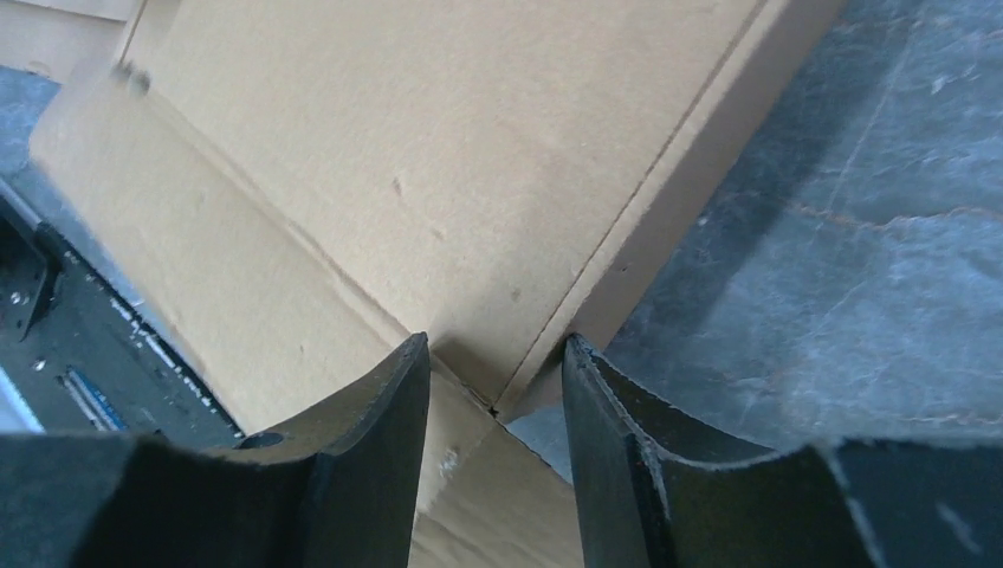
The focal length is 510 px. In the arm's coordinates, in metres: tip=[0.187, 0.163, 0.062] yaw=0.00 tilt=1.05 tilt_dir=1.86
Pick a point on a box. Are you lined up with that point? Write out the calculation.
Box: at (450, 154)
Where the gripper would land, going straight down: (493, 343)
Error right in the picture ≈ -0.013 m
Error up in the picture ≈ 0.058 m
Picture right, in the arm's axes = (cos(yaw), sin(yaw)) = (cos(0.00), sin(0.00)) = (1.000, 0.000)
Picture up, in the arm's axes = (-sin(yaw), cos(yaw)) = (0.000, 1.000)
Move = error right × picture right + error up × picture up = -0.013 × (1.000, 0.000) + 0.058 × (0.000, 1.000) = (-0.013, 0.058) m
Target = tip + move = (0.187, 0.163) + (-0.013, 0.058) = (0.174, 0.221) m
Length of the move = √((-0.013)² + 0.058²) = 0.059 m
Lined up (within 0.02 m)? 0.059 ≥ 0.02, so no
